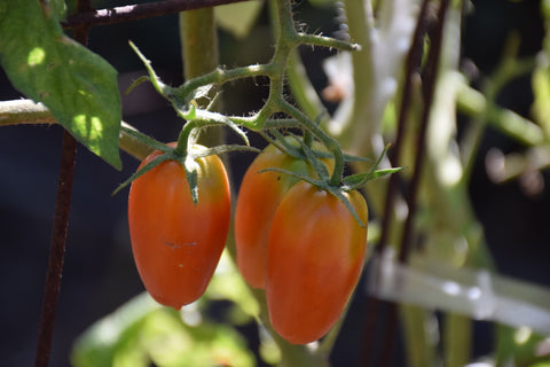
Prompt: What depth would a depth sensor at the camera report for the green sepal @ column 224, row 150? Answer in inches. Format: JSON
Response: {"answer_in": 14.8}

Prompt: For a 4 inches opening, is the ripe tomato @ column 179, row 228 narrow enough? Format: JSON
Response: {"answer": true}

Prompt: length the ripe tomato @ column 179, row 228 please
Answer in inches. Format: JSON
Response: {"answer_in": 2.4}

